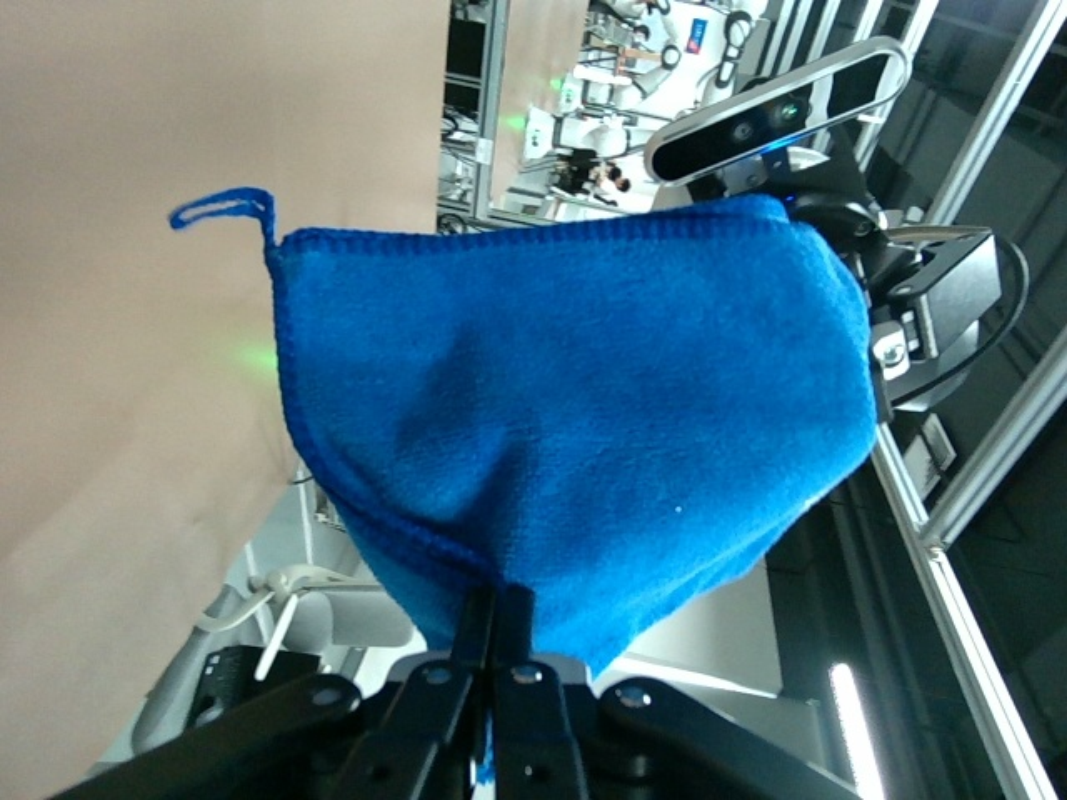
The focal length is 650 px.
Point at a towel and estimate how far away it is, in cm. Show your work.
Location: (584, 412)
Edge pixels: (289, 428), (872, 438)
Size in pixels = sqrt((872 - 289)^2 + (438 - 428)^2) = 583 px
Physical size: about 15.8 cm
Depth = focal length * physical size / size in pixels = 650 * 15.8 / 583 = 17.6 cm
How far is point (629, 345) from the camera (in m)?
0.18
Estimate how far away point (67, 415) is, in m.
0.58
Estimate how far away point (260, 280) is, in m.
0.86
